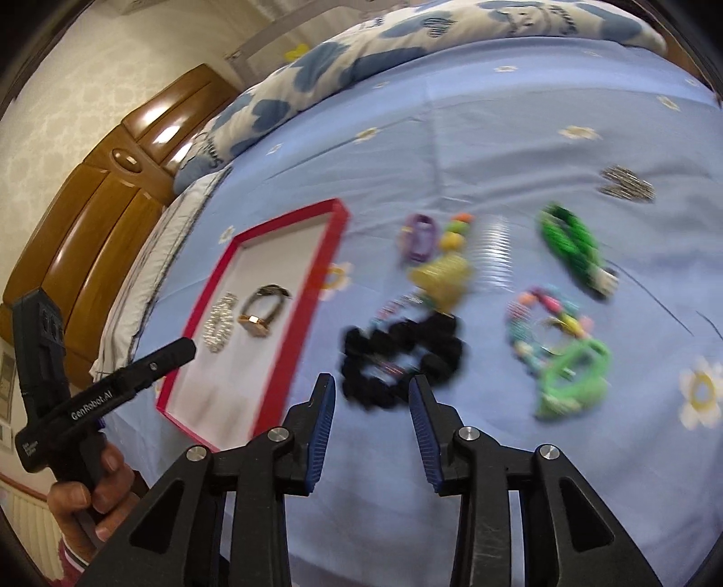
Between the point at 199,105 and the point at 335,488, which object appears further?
the point at 199,105

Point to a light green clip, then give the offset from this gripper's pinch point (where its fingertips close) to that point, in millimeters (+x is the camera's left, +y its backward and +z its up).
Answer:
[571, 379], offset (-119, 2, -4)

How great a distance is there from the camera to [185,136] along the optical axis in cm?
96.1

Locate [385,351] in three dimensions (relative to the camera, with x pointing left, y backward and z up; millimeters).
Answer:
(-12, -186, -28)

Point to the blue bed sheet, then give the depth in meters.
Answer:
(452, 135), 0.298 meters

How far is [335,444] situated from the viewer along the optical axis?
0.179 m

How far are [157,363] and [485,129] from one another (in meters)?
0.412

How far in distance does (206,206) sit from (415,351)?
0.814 m

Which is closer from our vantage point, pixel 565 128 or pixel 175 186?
pixel 565 128

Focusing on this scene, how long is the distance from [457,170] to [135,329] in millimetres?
738

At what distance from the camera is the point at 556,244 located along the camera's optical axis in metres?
0.165

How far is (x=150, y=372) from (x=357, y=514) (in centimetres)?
16.0

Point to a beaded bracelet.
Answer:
(547, 325)

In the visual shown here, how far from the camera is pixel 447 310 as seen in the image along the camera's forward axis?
19.2 cm

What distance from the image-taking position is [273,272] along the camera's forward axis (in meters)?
0.328

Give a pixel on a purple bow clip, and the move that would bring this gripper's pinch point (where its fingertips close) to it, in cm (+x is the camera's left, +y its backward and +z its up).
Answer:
[420,237], offset (-4.3, -9.8, 9.8)

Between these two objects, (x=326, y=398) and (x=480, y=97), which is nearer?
(x=326, y=398)

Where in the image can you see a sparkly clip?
(626, 185)

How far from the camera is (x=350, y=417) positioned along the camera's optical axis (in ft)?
0.606

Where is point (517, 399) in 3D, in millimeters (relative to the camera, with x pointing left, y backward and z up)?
(-88, -141, -53)

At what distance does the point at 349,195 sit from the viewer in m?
0.335

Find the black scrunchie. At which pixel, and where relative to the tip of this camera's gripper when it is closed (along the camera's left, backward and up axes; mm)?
[400,361], offset (-22, -59, 1)

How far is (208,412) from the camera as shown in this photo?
0.256 meters
